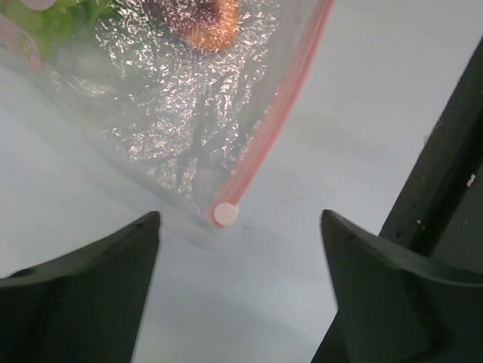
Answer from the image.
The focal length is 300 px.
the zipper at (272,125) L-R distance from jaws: right 2.4 cm
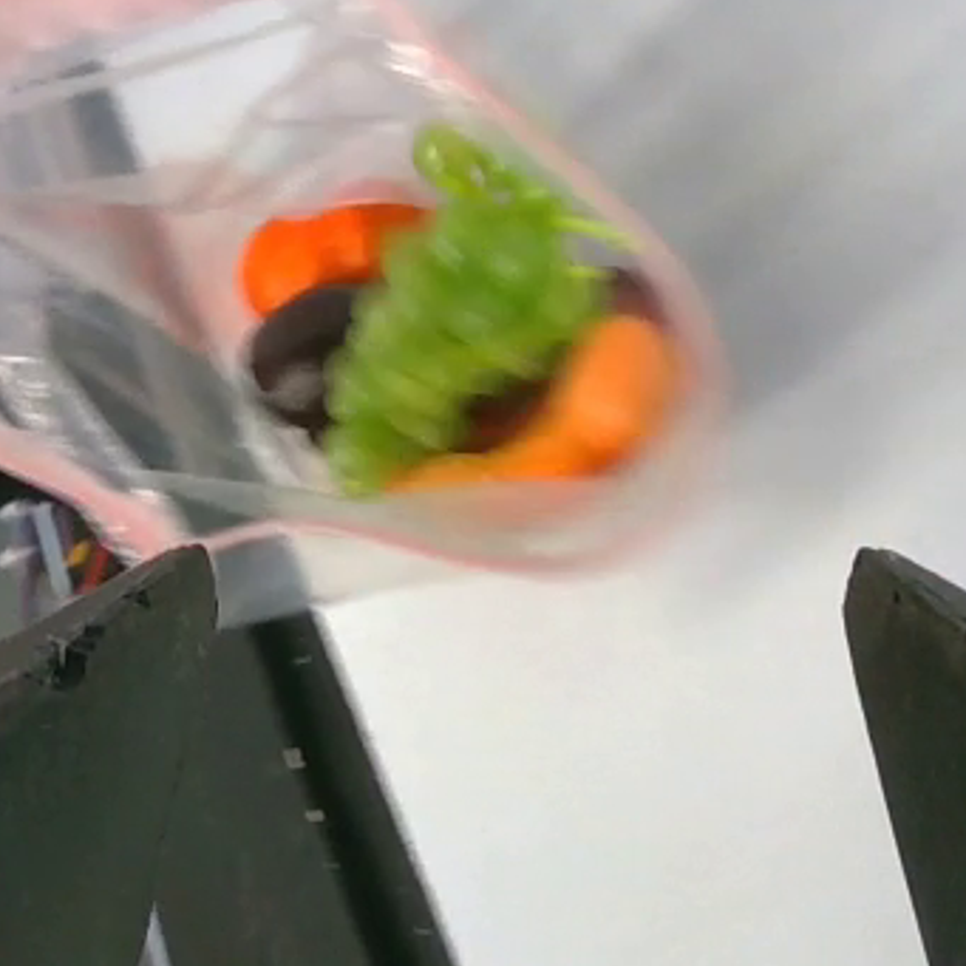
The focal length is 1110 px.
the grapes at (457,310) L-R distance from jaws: left 2.2 cm
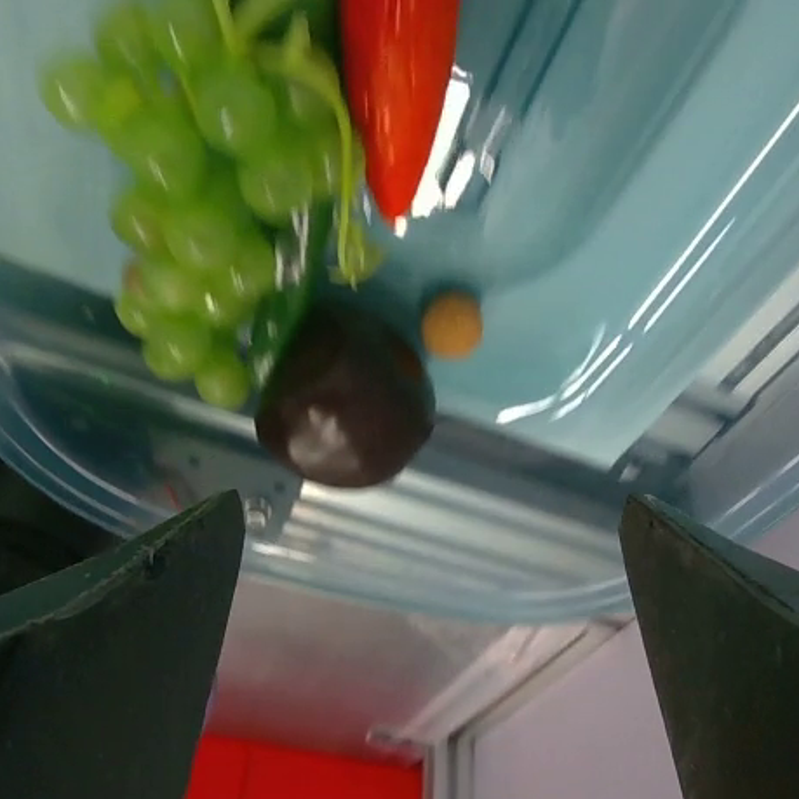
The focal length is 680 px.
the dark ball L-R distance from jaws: left 2.9 cm
